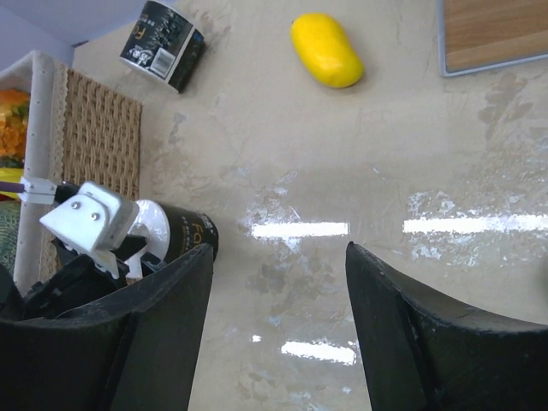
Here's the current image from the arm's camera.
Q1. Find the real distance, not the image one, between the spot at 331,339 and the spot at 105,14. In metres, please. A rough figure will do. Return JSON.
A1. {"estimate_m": 0.76}

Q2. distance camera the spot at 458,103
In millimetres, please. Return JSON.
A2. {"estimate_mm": 372}

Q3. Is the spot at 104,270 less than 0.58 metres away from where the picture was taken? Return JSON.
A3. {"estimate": true}

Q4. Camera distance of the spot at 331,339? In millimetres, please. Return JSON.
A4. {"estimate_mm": 395}

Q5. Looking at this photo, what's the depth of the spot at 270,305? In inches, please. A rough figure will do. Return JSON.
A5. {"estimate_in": 17}

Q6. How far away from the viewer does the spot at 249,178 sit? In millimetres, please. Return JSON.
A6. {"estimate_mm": 486}

